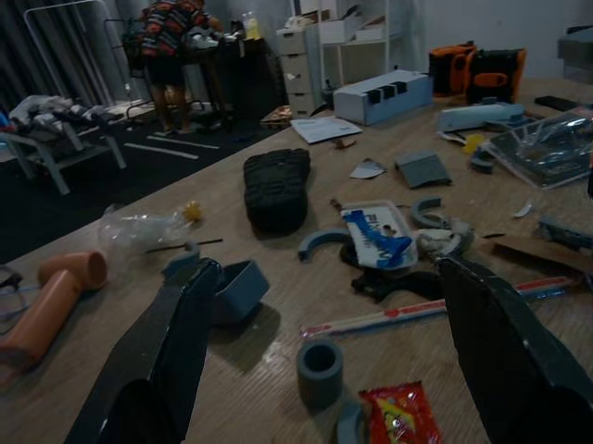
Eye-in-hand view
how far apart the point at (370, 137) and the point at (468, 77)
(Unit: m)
Around 0.225 meters, point to point.
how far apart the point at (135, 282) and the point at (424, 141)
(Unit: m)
Around 0.440 meters, point to point.
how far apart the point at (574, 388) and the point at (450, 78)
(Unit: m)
Around 0.783 meters, point to point.
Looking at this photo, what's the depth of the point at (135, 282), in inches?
The depth is 14.8 inches.
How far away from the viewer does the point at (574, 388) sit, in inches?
The camera is 2.5 inches from the point at (574, 388).
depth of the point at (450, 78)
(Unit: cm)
The camera is 73.8 centimeters from the point at (450, 78).
